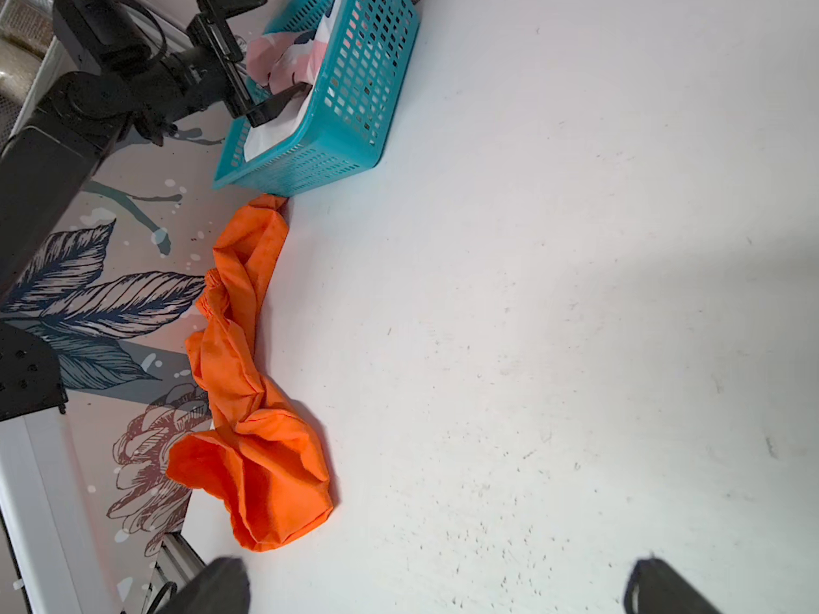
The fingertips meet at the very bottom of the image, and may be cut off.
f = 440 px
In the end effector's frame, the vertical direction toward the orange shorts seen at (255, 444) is down.
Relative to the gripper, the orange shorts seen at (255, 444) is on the left.
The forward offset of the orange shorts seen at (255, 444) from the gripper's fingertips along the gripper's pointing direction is 31.9 centimeters.
